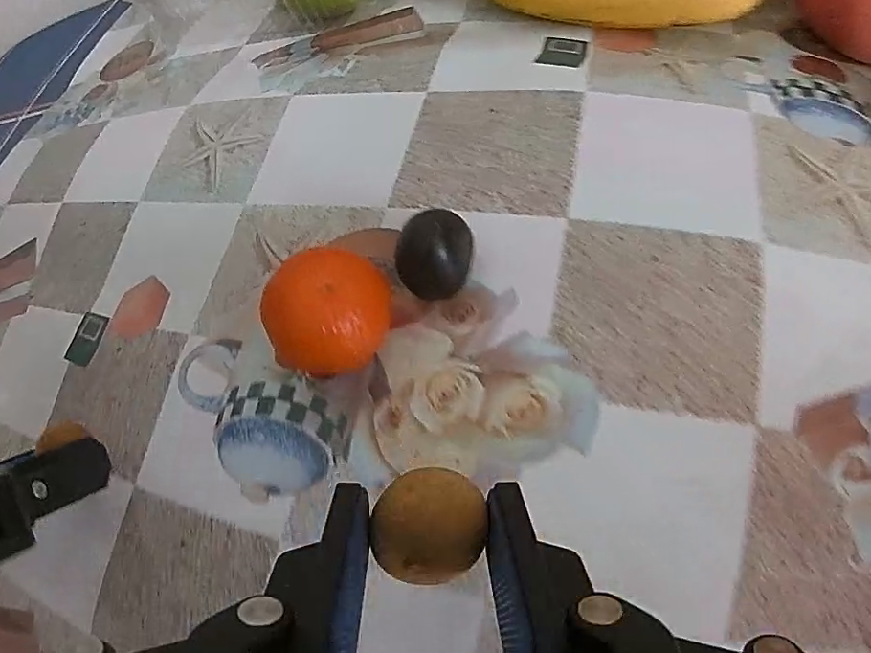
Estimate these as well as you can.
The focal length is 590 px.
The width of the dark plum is 2.4 centimetres.
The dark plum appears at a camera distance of 17.5 centimetres.
